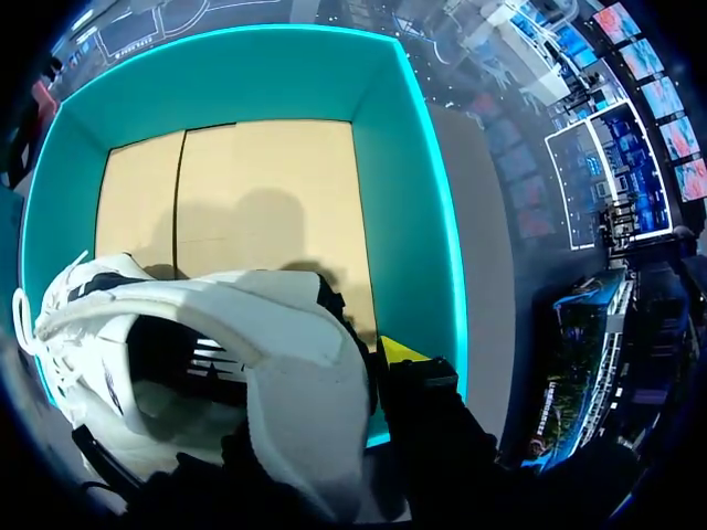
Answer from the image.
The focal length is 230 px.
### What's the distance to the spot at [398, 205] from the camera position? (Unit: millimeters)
184

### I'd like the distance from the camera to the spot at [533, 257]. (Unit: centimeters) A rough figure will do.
38

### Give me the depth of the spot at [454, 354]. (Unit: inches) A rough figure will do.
5

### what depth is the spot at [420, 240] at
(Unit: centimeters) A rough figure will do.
16

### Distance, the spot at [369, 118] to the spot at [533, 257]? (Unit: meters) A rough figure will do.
0.41

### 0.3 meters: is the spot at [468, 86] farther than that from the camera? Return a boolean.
true

